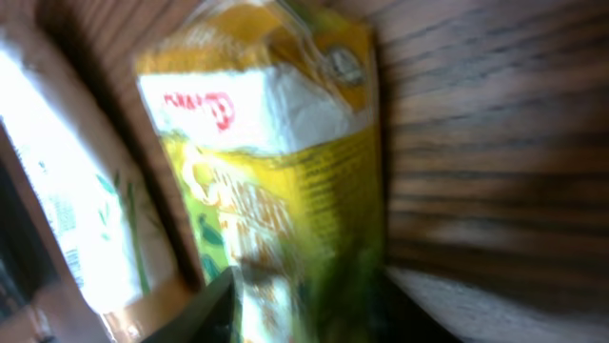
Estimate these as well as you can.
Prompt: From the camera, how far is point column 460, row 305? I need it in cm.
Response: 9.1cm.

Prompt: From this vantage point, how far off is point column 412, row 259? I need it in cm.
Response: 9.5cm.

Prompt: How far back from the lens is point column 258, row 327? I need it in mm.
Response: 91mm.

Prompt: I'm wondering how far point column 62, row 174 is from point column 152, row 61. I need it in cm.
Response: 11.2cm.

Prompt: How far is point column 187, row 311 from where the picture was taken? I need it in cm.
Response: 6.6cm.

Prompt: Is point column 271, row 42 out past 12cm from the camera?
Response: No.

